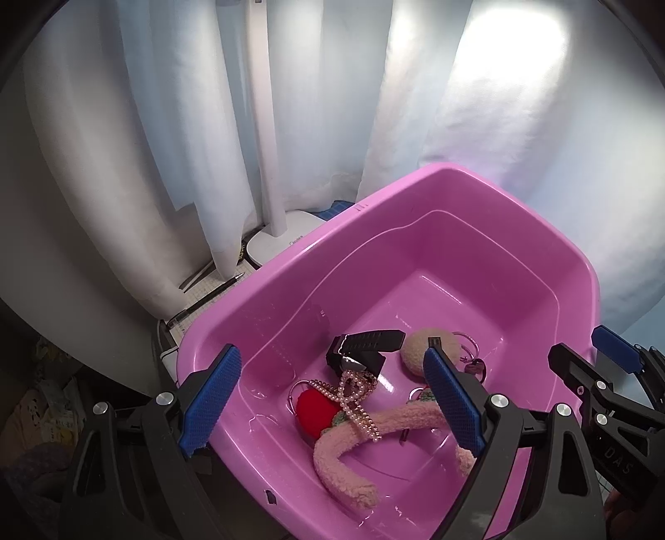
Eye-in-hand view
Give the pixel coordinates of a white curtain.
x=166, y=125

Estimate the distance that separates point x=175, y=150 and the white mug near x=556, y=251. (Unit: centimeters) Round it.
I can't see the white mug here.

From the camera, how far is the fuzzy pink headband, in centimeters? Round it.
22 cm

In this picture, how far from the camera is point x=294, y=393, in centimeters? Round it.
29 cm

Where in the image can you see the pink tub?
x=478, y=200

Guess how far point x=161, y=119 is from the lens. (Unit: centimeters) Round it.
19 cm

